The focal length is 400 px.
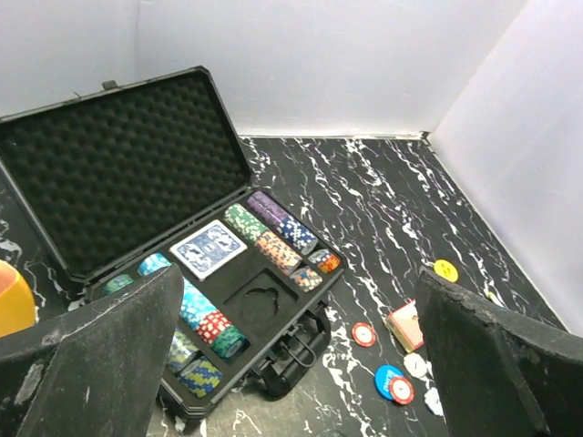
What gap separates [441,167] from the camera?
3.313ft

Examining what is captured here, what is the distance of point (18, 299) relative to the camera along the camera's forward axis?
358mm

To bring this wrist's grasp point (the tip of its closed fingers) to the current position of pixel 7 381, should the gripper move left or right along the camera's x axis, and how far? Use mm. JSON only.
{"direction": "left", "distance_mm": 43}

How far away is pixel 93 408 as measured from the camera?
0.267 ft

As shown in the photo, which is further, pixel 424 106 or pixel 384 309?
pixel 424 106

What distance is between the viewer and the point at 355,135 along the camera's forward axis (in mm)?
982

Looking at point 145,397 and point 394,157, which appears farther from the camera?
point 394,157

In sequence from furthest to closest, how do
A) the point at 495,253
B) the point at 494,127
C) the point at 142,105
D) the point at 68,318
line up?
the point at 494,127, the point at 495,253, the point at 142,105, the point at 68,318

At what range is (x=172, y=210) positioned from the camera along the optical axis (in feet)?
1.949

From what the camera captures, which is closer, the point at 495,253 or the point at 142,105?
the point at 142,105

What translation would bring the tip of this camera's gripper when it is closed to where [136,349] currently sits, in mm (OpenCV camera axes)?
(-41, 14, -48)

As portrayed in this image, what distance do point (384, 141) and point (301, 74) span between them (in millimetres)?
311

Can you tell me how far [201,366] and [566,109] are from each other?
2.768 ft

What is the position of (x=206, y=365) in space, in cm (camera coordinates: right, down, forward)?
(-9.8, 17.0, 45.5)

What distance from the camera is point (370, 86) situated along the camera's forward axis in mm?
900

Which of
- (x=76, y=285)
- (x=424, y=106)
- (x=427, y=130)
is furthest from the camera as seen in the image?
(x=427, y=130)

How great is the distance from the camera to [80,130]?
514 millimetres

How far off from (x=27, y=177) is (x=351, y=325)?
48.6 centimetres

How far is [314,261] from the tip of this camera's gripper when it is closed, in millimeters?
470

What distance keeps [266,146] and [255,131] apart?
0.144ft

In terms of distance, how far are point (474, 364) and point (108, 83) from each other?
22.34 inches

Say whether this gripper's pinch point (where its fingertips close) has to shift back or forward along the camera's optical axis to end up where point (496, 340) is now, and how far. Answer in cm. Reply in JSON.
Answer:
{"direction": "back", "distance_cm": 7.0}

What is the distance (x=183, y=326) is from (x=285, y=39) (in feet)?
1.782

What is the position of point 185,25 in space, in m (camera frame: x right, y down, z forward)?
(-0.175, -0.320, 0.656)

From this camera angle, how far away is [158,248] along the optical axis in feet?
1.794

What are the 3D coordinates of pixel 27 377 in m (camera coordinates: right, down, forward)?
(-0.041, 0.025, 0.062)

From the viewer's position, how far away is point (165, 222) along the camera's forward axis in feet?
1.909
